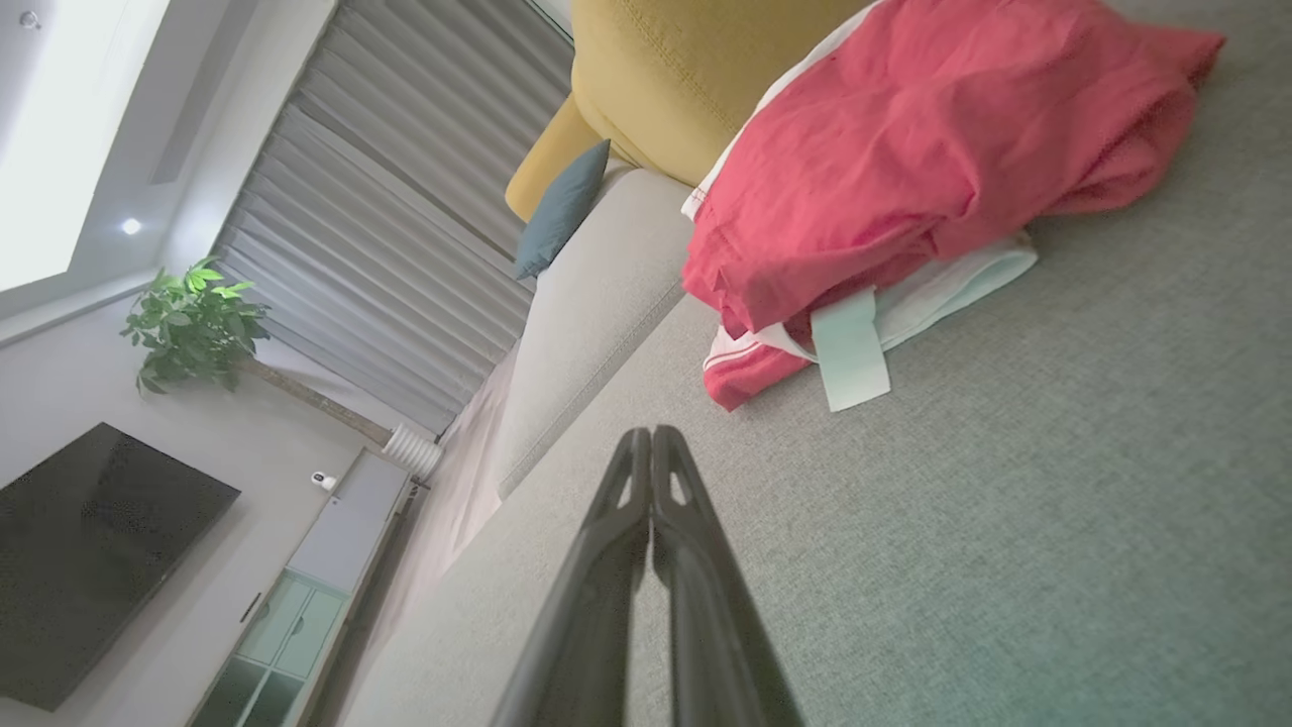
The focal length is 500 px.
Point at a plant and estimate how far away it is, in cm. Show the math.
Pixel: (193, 323)
Edge pixels: (154, 392), (226, 284)
Size in the image = √((226 − 154)² + (392 − 284)²) = 130 px
Physical size ≈ 76.2 cm
Distance from the camera = focal length × physical size / size in the image = 500 × 76.2 / 130 = 293.1 cm
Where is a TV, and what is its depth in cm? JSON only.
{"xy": [92, 556], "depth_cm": 195.4}
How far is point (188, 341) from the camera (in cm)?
283.3
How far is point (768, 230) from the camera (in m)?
0.213
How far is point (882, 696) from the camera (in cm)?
14.4
